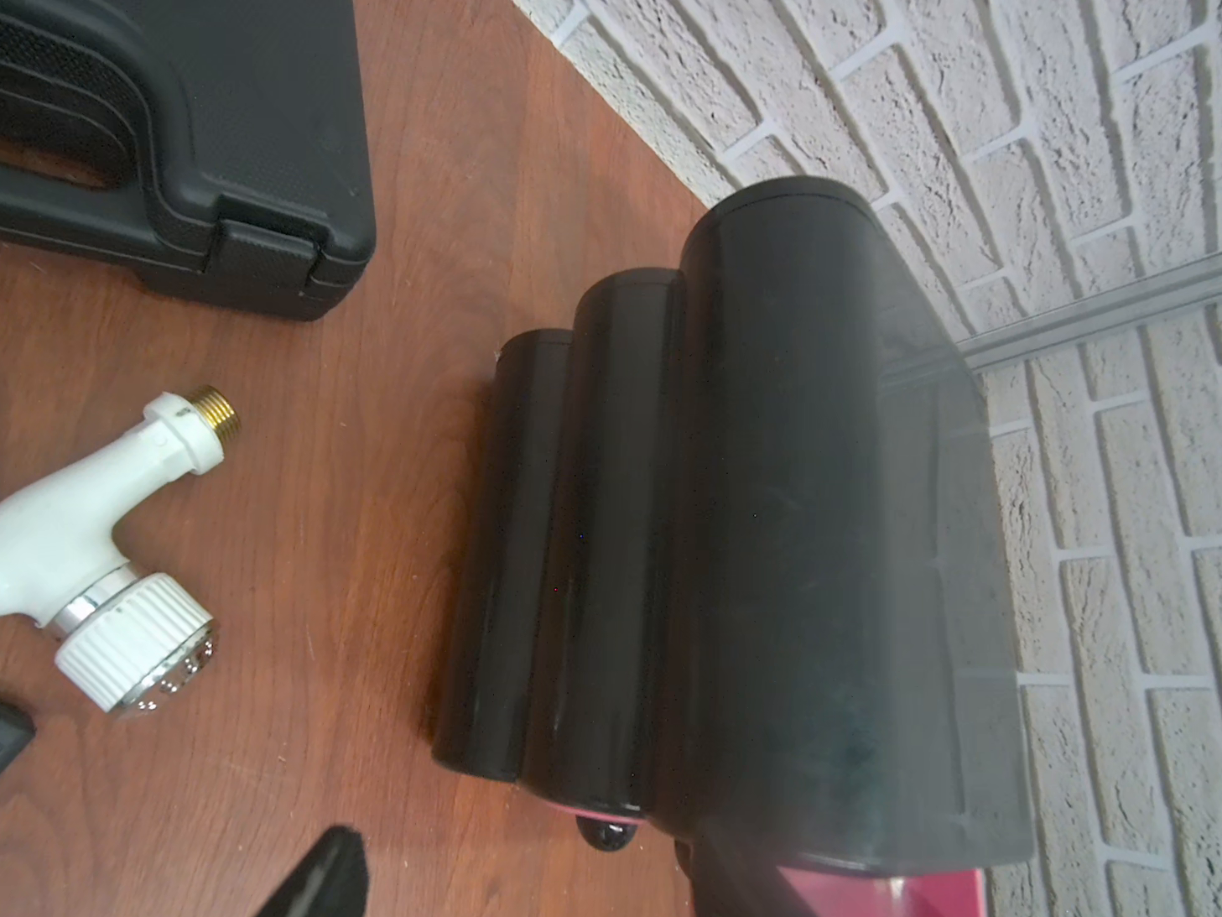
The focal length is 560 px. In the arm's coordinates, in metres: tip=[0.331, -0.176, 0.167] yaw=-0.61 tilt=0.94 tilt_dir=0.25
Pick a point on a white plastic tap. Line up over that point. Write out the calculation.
White plastic tap: pixel (31, 557)
Where the gripper would land: (255, 726)
Gap right in the image ~ -0.070 m
Gap up in the image ~ 0.052 m
Image right, in the arm's axes = (cos(yaw), sin(yaw)) = (cos(-0.61), sin(-0.61)) = (0.820, -0.573)
Image up, in the arm's axes = (-sin(yaw), cos(yaw)) = (0.573, 0.820)
Move = gap right * image right + gap up * image up = -0.070 * (0.820, -0.573) + 0.052 * (0.573, 0.820) = (-0.028, 0.083) m
Goal = tip + move = (0.331, -0.176) + (-0.028, 0.083) = (0.303, -0.093) m
Distance to move = sqrt((-0.028)**2 + 0.083**2) = 0.088 m
Already lined up (within 0.02 m)? 0.088 >= 0.02, so no
